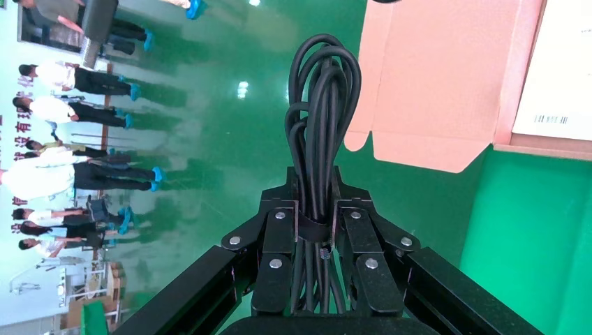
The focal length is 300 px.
Q: Which sits further from the lens, point (387, 143) or point (395, 252)? Format: JSON
A: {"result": "point (387, 143)"}
Q: Distance of point (551, 31) from the lens (cm)? Format: JSON
A: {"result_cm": 35.6}
Q: How much distance separates the camera from point (444, 214) (cm)? Format: JSON
A: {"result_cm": 45.1}
Q: What's the depth to point (294, 215) (cm)? Format: JSON
A: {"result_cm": 13.0}
Q: Using depth, how far is point (294, 215) from point (444, 214) (cm)? Format: JSON
A: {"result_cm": 39.3}
Q: distance point (551, 31) and point (450, 210)
Measure in cm. Format: JSON
A: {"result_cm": 25.2}
